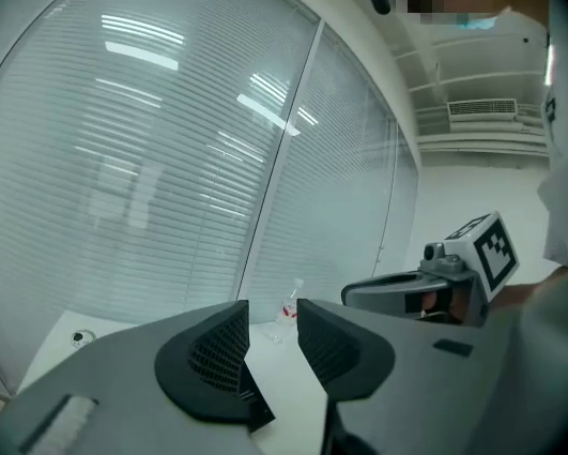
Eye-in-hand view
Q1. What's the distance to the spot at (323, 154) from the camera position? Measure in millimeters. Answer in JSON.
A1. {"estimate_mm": 682}

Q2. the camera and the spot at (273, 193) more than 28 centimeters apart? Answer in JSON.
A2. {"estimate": true}

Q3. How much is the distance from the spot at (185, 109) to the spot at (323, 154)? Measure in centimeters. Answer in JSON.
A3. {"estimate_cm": 56.6}

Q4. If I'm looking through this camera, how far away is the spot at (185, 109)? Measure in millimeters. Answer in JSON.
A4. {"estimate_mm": 342}

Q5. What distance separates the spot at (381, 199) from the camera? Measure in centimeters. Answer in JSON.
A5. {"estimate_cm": 110.2}

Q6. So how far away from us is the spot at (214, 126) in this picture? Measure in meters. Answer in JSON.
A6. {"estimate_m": 0.405}

